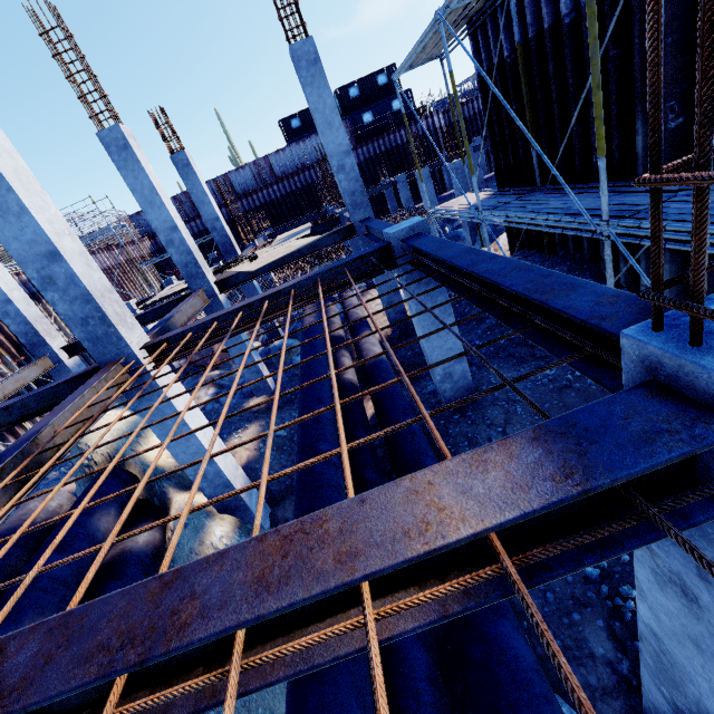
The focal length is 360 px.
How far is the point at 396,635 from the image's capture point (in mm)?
1265

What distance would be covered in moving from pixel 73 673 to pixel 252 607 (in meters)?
0.66

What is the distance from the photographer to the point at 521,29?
743 cm

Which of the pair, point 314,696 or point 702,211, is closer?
point 702,211

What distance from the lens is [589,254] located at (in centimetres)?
807

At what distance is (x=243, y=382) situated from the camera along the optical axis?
14094 millimetres

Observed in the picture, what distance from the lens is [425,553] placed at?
110 cm

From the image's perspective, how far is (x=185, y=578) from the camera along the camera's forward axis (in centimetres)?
137

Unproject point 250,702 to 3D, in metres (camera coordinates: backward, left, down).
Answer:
(-6.41, 1.91, 6.20)

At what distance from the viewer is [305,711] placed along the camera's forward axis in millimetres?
2557

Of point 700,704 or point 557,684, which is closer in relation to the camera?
point 700,704

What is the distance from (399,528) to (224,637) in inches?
33.1

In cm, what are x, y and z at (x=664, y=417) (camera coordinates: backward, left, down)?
(-120, -103, 20)

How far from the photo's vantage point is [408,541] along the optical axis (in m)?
1.16

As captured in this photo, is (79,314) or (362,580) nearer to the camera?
(362,580)

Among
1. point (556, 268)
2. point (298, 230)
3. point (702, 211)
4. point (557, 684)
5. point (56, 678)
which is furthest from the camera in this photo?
point (298, 230)

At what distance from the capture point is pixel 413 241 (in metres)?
5.03

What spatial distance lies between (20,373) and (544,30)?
47.2 ft

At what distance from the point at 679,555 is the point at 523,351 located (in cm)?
667

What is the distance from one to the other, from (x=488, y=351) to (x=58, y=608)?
8957 millimetres

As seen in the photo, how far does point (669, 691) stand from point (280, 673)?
2.72 meters

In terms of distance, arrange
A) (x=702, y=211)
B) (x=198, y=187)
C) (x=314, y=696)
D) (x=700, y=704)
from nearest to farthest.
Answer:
(x=702, y=211) < (x=700, y=704) < (x=314, y=696) < (x=198, y=187)

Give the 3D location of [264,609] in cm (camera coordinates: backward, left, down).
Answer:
(-114, 29, 81)
